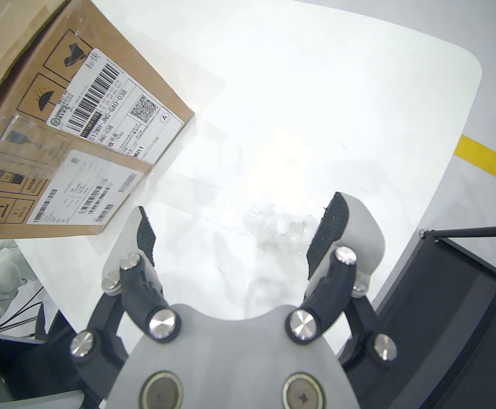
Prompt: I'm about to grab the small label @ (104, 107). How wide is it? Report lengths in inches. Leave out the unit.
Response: 2.9

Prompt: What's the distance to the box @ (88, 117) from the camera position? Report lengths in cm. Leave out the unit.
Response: 16.4

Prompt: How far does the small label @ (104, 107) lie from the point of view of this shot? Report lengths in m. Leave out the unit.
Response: 0.168

